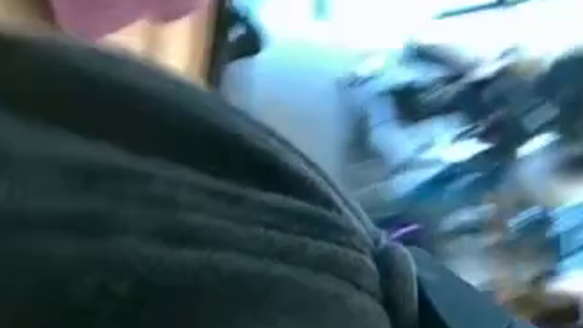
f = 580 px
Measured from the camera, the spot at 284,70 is 2.82 metres away.
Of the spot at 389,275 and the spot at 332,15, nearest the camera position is the spot at 389,275.
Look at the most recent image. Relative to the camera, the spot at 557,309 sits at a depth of 3.18 metres.
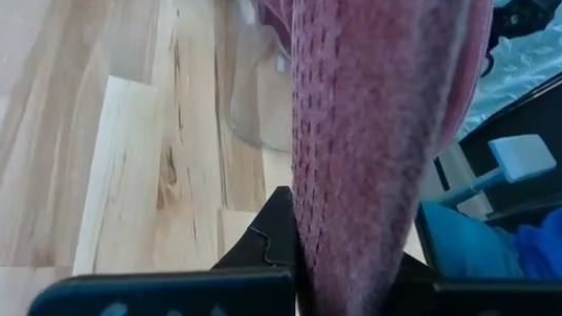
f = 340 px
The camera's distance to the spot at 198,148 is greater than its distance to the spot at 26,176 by 0.07 metres.
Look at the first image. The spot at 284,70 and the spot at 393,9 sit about 1.50 metres from each other.
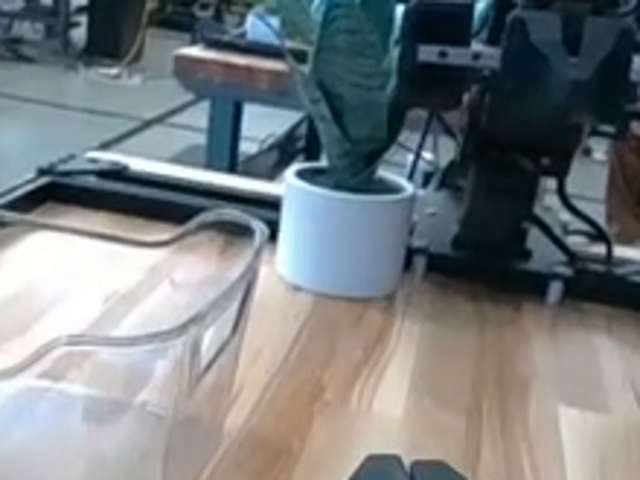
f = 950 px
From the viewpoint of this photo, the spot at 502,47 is 0.56 metres away.
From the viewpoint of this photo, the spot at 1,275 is 0.55 metres away.
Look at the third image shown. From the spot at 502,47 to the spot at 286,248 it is 0.19 metres.
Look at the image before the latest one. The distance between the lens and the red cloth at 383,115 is 0.05 metres.
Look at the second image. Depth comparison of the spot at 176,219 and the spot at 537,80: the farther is the spot at 537,80.
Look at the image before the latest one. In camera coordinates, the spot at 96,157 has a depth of 0.23 metres.
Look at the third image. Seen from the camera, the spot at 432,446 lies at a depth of 0.43 metres.
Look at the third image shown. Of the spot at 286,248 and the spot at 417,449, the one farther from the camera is the spot at 286,248.
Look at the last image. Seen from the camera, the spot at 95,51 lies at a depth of 4.44 metres.
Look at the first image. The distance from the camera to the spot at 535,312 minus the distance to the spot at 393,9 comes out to -0.81 metres.
